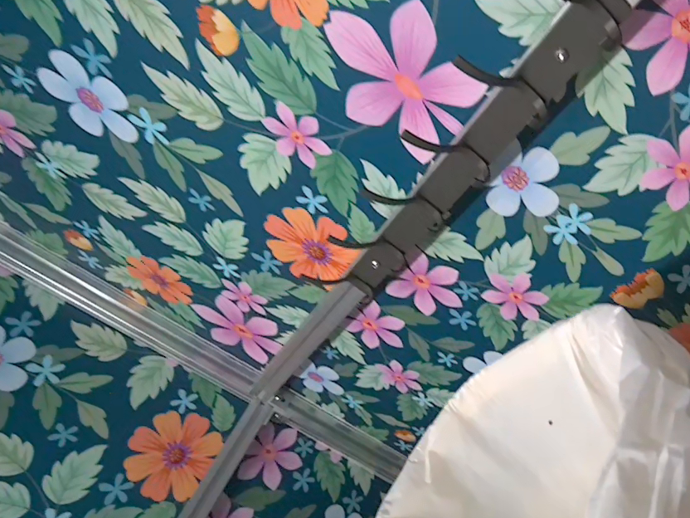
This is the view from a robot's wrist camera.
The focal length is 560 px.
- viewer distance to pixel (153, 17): 573 millimetres
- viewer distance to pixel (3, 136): 792 millimetres
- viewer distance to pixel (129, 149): 705 millimetres
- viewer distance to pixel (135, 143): 695 millimetres
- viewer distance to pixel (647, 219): 451 millimetres
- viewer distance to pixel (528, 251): 538 millimetres
